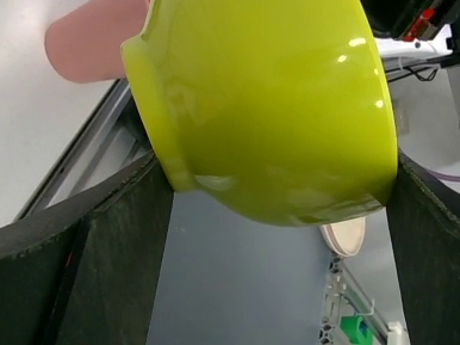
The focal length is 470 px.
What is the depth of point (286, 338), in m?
0.65
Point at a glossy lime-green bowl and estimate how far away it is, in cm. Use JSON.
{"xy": [258, 81], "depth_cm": 11.3}
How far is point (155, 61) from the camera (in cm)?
12.4
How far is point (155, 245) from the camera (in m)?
0.12
